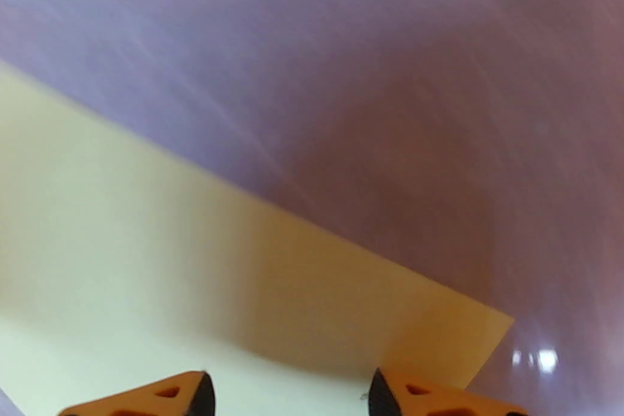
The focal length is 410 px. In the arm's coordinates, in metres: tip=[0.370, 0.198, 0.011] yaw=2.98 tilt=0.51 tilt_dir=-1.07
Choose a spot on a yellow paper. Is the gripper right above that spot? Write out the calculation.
Yellow paper: pixel (131, 267)
Where the gripper would land: (300, 362)
Error right in the picture ≈ -0.052 m
Error up in the picture ≈ 0.020 m
Picture right, in the arm's axes = (cos(yaw), sin(yaw)) = (cos(2.98), sin(2.98)) = (-0.987, 0.161)
Picture up, in the arm's axes = (-sin(yaw), cos(yaw)) = (-0.161, -0.987)
Move = error right × picture right + error up × picture up = -0.052 × (-0.987, 0.161) + 0.020 × (-0.161, -0.987) = (0.048, -0.028) m
Target = tip + move = (0.370, 0.198) + (0.048, -0.028) = (0.418, 0.170) m
Distance to move = √(0.048² + (-0.028)²) = 0.056 m
Lined up (within 0.02 m)? 0.056 ≥ 0.02, so no
